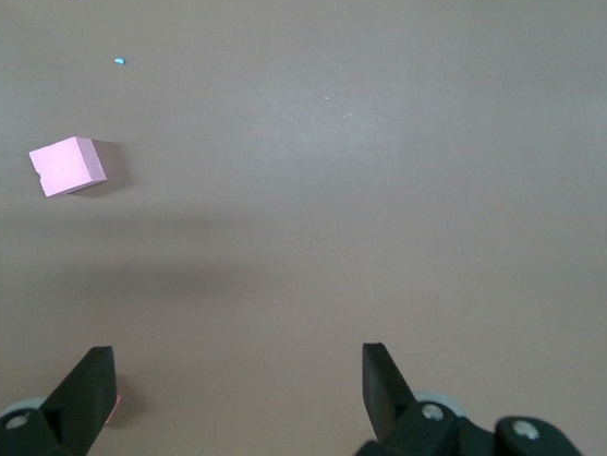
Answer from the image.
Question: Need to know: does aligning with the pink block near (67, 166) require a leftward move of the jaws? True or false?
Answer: true

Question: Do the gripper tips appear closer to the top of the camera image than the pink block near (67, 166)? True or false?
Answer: false

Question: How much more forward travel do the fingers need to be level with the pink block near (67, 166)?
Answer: about 37.2 centimeters

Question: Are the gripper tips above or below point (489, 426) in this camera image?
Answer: above

